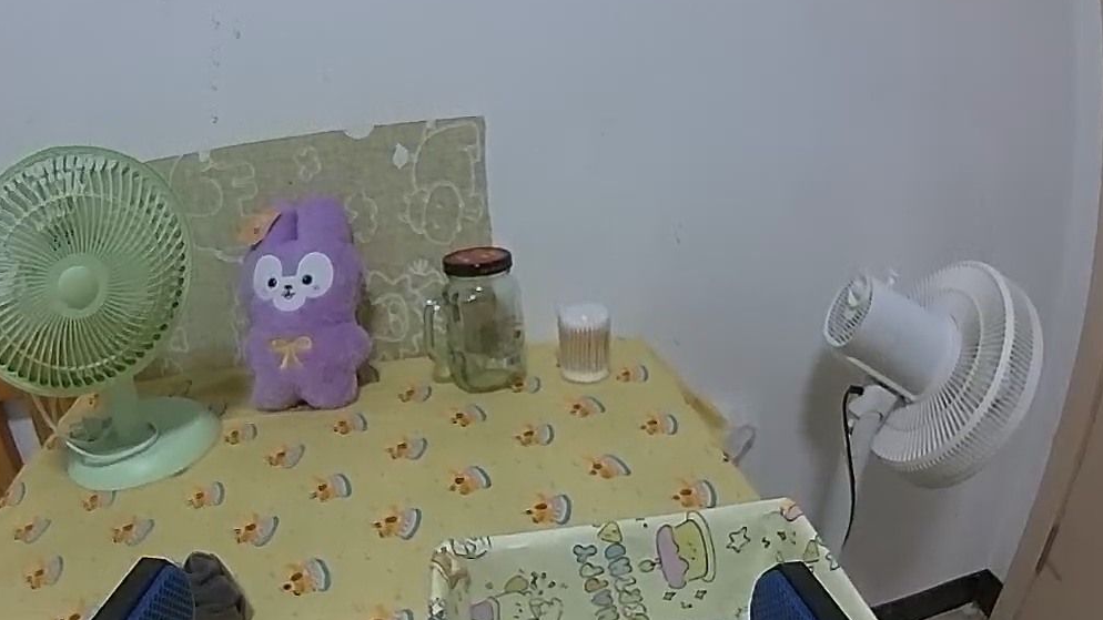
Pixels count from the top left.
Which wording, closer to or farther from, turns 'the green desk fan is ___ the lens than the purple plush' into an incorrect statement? farther from
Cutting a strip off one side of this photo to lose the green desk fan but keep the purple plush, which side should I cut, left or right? left
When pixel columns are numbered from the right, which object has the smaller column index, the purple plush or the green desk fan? the purple plush
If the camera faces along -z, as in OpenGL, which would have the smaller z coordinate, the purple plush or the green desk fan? the purple plush
